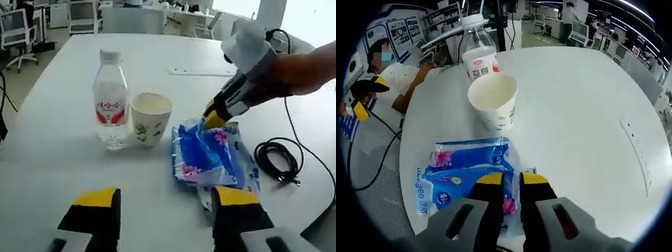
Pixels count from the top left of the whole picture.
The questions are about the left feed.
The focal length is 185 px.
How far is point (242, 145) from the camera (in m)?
0.36
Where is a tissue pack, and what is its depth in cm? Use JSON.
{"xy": [206, 154], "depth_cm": 29.5}
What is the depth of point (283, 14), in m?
2.24
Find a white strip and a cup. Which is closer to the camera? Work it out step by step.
White strip: pixel (200, 72), depth ≈ 66.5 cm
Cup: pixel (150, 117), depth ≈ 29.2 cm
Compare the depths: 29.2 < 66.5
Closer to the camera: cup
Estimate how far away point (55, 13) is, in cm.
407.1
